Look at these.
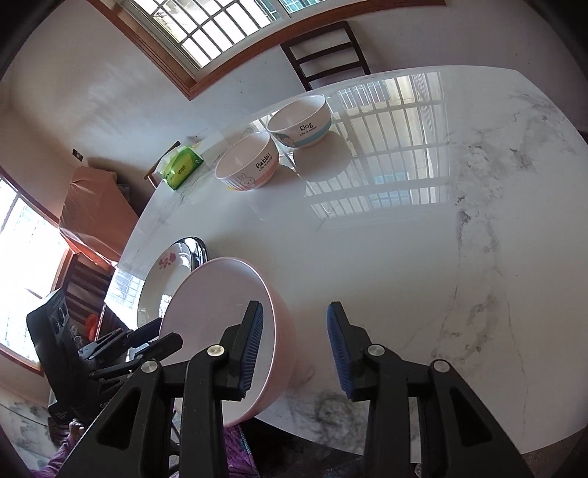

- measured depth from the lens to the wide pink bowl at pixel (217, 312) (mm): 218
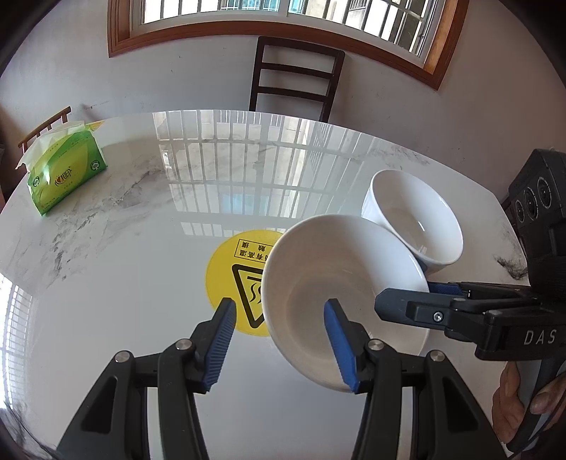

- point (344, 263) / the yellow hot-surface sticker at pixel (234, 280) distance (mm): 90
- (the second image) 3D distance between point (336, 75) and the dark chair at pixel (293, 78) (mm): 177
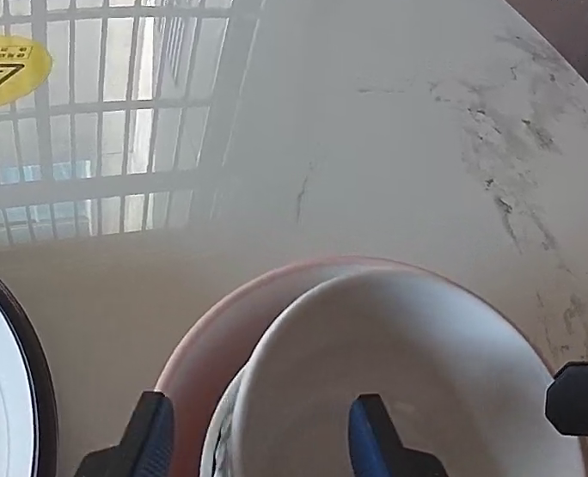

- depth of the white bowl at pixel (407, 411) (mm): 162
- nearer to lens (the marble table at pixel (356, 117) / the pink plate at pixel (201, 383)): pink plate
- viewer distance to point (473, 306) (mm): 158
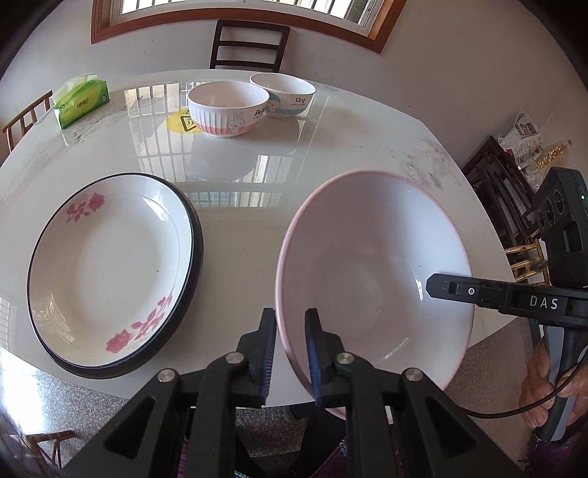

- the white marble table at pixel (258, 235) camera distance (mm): 217
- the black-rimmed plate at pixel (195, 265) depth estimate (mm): 148
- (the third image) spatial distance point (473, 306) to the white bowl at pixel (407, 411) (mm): 40
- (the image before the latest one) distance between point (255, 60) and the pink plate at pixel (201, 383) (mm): 314
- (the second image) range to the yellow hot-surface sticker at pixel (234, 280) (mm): 175
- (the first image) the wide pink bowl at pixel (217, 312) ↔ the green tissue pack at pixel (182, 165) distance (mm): 548
